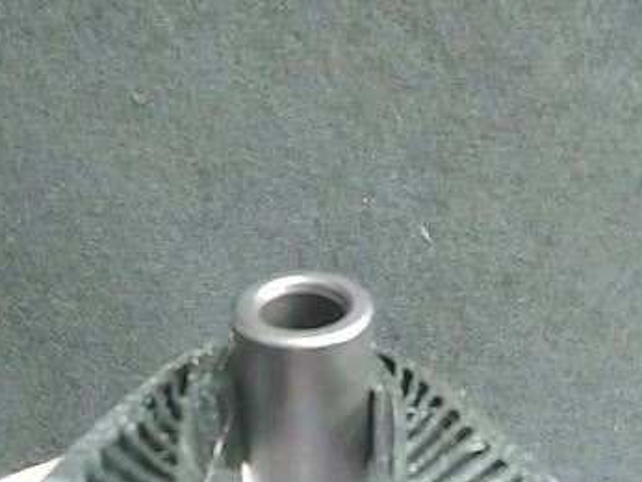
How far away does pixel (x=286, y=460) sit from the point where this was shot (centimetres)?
12.2

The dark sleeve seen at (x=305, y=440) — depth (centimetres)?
11.9

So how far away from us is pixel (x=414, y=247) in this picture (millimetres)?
250

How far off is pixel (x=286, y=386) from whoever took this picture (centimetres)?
11.5

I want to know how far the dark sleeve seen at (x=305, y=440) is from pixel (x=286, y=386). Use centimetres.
1.0

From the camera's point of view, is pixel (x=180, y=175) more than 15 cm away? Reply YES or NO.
YES

